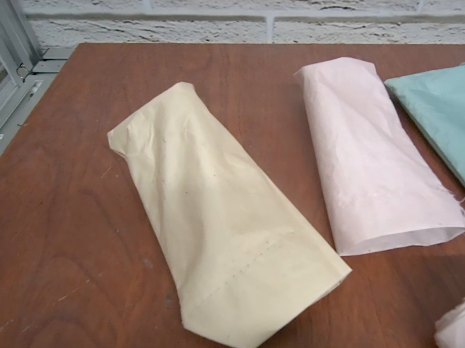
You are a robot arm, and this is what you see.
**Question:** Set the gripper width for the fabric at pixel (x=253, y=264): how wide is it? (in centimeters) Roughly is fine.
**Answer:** 7 centimeters

